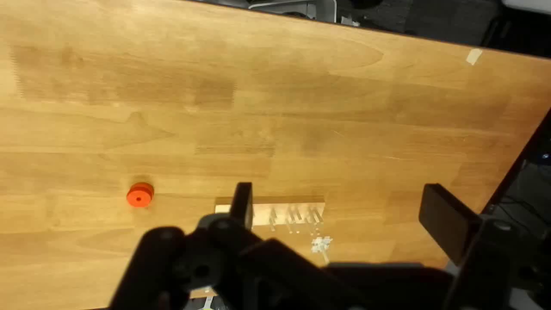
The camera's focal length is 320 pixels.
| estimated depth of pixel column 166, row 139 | 48 cm |
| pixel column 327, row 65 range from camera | 48 cm |
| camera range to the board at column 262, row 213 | 60 cm |
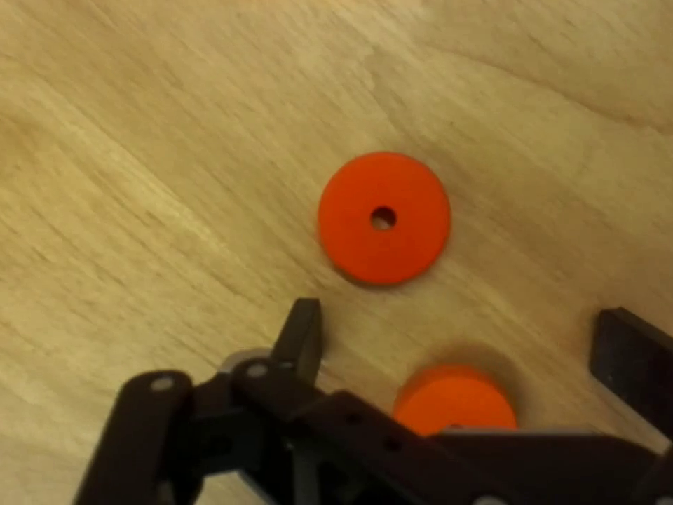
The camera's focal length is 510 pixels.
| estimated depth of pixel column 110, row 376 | 16 cm |
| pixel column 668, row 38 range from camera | 14 cm |
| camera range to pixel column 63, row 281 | 16 cm |
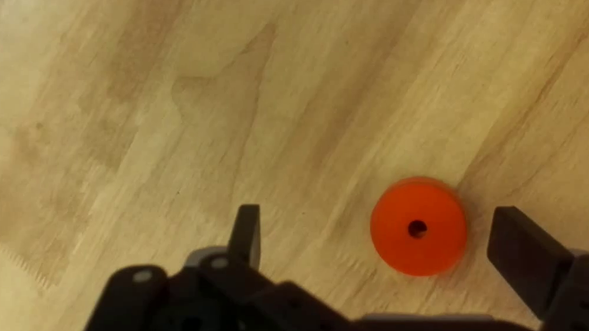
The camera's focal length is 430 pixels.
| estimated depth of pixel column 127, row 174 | 23 cm |
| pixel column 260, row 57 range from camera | 21 cm |
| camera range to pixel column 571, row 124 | 17 cm |
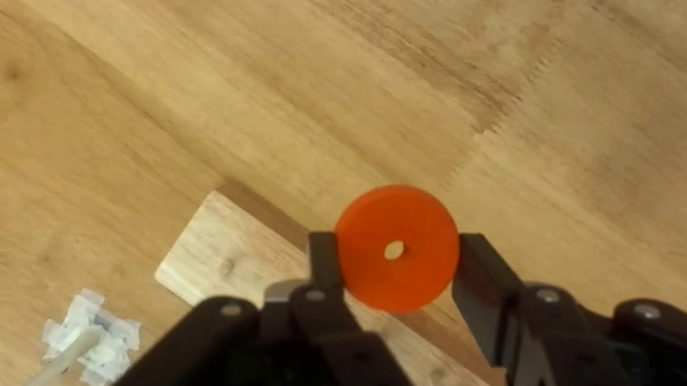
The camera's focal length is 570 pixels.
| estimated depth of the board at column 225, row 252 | 27 cm |
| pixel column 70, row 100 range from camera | 27 cm |
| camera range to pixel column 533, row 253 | 29 cm |
